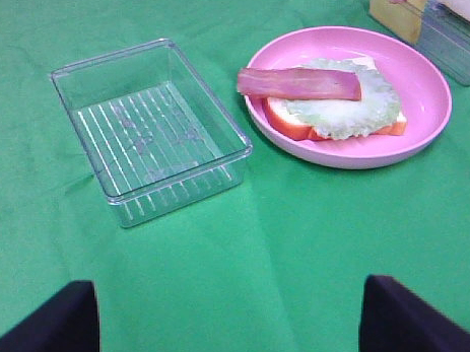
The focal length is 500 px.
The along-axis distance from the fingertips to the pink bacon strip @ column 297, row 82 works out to 41 cm.
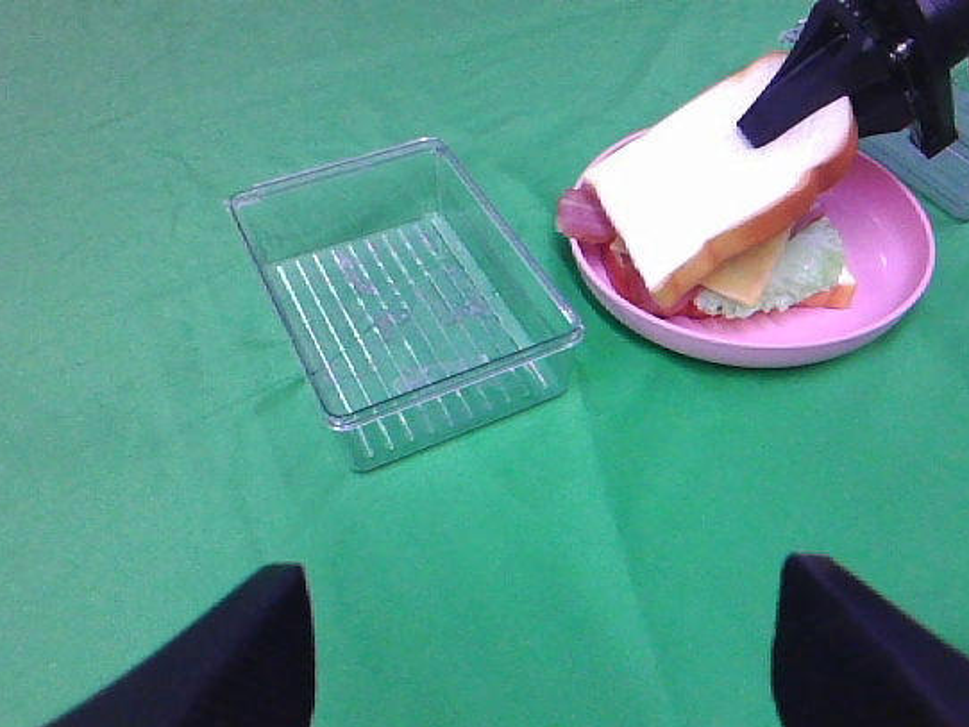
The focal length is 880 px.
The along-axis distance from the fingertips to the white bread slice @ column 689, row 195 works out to 37 cm.
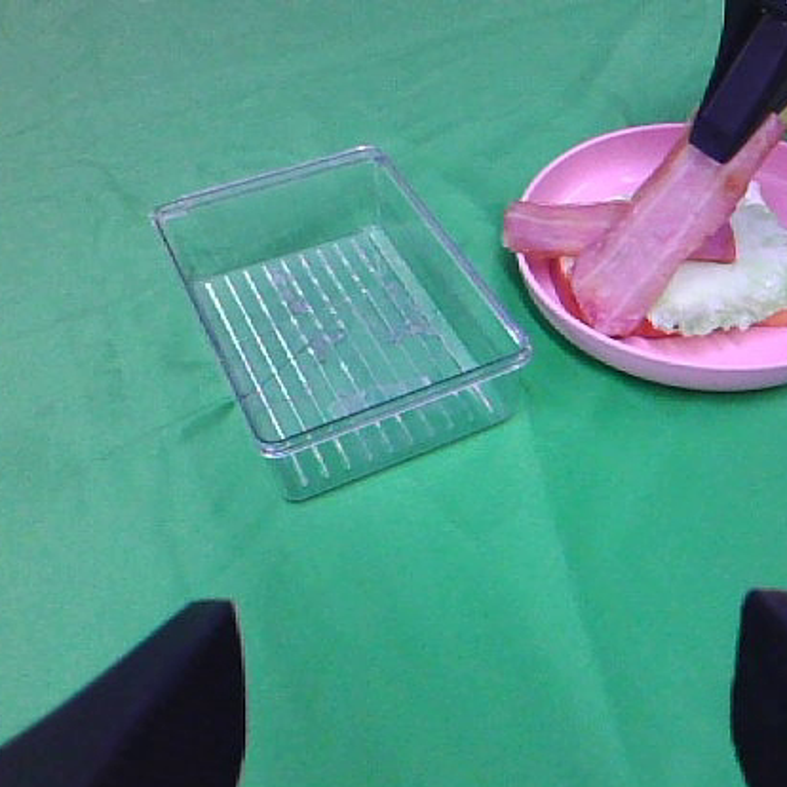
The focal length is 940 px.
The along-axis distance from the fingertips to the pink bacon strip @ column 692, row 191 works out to 37 cm.
